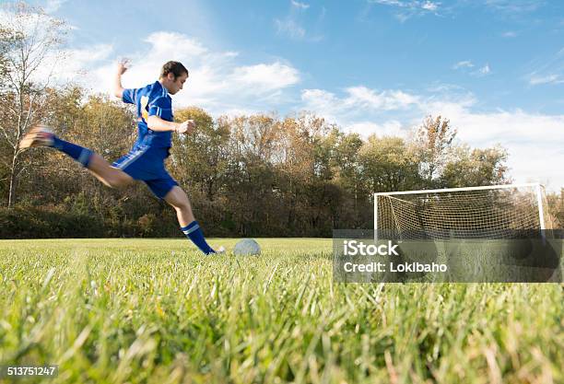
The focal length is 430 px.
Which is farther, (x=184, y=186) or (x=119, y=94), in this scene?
(x=184, y=186)

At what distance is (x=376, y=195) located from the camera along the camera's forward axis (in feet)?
33.8

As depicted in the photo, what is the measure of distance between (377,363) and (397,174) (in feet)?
119

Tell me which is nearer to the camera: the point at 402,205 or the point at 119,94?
the point at 119,94

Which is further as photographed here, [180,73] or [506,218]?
[506,218]

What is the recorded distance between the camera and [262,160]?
30.7 meters

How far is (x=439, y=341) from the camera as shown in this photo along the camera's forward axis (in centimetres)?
100

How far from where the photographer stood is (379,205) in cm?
1402

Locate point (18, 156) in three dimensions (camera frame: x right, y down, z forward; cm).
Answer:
(-1363, -186, 2219)

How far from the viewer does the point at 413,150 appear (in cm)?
3656

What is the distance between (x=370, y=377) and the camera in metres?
0.83

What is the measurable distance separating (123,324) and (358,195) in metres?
34.4

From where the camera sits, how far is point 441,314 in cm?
125

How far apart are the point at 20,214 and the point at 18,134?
152 inches

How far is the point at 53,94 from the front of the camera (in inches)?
868

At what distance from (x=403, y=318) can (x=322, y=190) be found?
3176 cm

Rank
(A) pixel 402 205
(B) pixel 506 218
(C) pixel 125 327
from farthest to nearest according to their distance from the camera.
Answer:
(B) pixel 506 218, (A) pixel 402 205, (C) pixel 125 327

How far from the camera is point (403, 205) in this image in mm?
14734

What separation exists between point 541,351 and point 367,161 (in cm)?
3531

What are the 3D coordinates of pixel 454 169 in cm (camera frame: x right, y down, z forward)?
(1496, -191, 3709)

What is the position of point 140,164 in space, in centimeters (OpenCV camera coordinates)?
(-145, -28, 438)

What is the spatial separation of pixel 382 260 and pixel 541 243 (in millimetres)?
2050

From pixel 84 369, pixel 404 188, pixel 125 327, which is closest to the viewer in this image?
pixel 84 369
